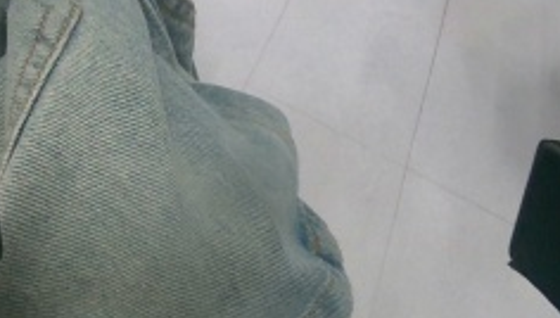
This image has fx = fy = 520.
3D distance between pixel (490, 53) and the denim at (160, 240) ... 11.5 inches
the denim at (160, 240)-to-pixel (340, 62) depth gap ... 7.0 inches
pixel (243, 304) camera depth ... 5.2 inches
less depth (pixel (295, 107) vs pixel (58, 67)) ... pixel (58, 67)
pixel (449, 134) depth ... 11.7 inches
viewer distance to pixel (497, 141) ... 12.1 inches
